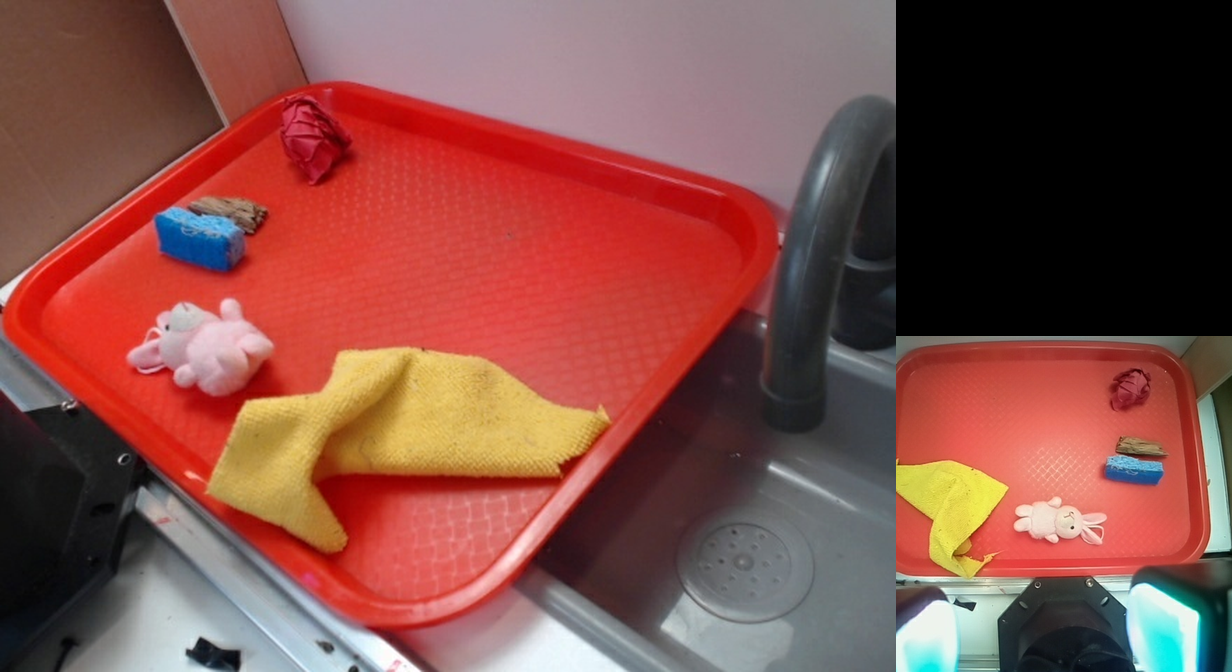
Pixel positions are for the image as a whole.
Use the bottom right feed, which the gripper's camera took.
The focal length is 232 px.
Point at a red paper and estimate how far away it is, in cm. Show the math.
Position in the image: (1131, 388)
Edges: (1128, 370), (1130, 406)
Span in pixels = √((1130 − 1128)² + (406 − 370)²) = 36 px
True span ≈ 4.4 cm
Distance = focal length × true span / span in pixels = 232 × 4.4 / 36 = 28.4 cm
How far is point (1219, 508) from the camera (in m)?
0.30
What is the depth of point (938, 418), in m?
0.29
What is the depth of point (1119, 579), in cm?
28.2
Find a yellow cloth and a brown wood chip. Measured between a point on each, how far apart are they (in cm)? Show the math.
Yellow cloth: pixel (948, 505), depth ≈ 26.3 cm
Brown wood chip: pixel (1140, 445), depth ≈ 28.7 cm
Difference in the image plane ≈ 24.4 cm
Depth difference = 28.7 − 26.3 = 2.4 cm
Straight-line distance = √(difference in the image plane² + depth difference²) = √(24.4² + 2.4²) = 24.5 cm
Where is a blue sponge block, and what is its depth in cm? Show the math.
Position in the image: (1133, 470)
Edges: (1105, 466), (1162, 474)
Span in pixels = √((1162 − 1105)² + (474 − 466)²) = 58 px
True span ≈ 7.1 cm
Distance = focal length × true span / span in pixels = 232 × 7.1 / 58 = 28.4 cm
